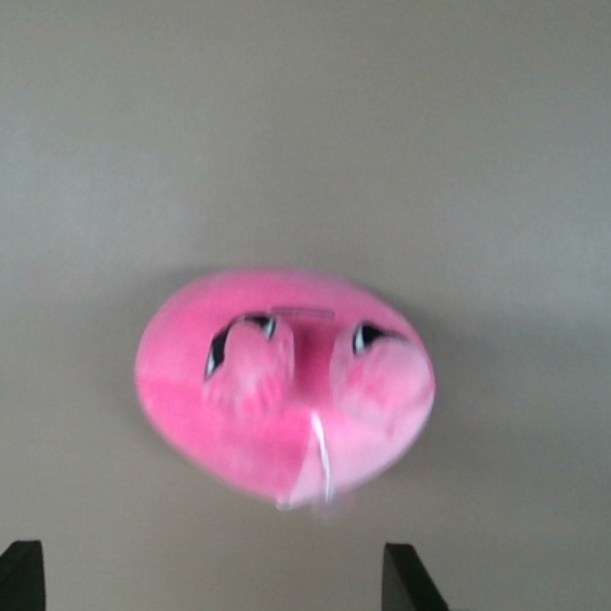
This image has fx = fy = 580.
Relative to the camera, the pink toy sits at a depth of 26.8 cm.
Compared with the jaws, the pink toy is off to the right.
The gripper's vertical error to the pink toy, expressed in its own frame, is 4.4 cm up.
